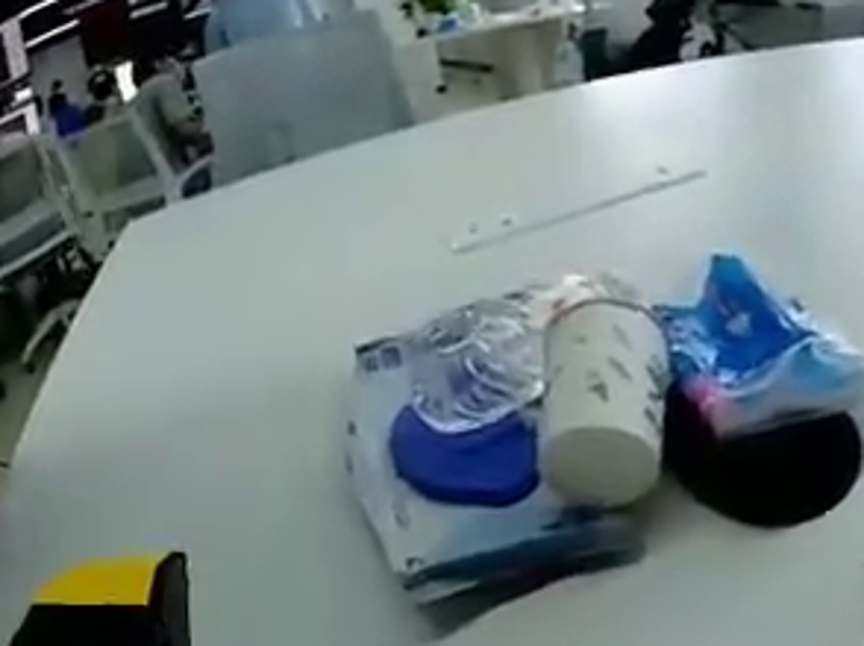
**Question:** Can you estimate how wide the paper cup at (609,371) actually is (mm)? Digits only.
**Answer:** 51

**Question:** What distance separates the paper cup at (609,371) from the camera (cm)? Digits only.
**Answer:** 26.7

